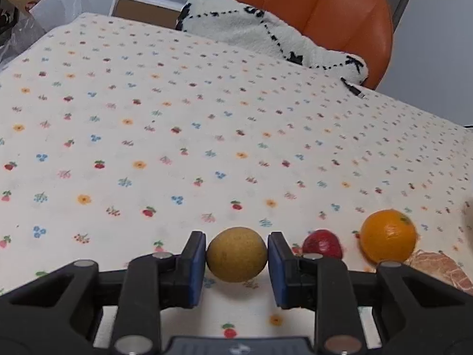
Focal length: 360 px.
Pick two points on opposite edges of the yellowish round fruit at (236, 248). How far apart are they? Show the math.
Actual size ≈ 2.5 cm
Edges: (236, 227), (236, 282)
Apparent size = 282 - 227 = 55 px
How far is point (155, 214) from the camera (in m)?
0.196
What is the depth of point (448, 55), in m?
1.294
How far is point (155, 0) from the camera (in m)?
1.492
